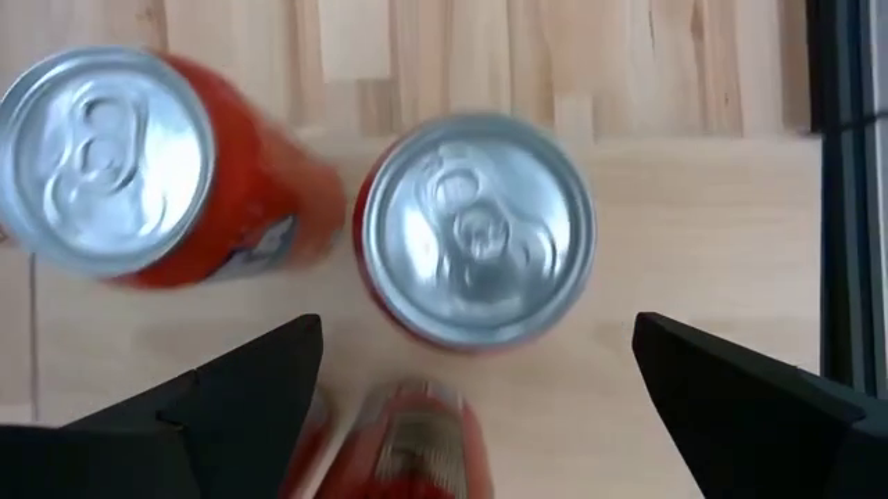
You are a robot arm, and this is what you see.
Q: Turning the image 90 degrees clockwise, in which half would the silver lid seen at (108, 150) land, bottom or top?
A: top
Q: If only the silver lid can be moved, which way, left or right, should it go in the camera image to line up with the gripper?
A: right
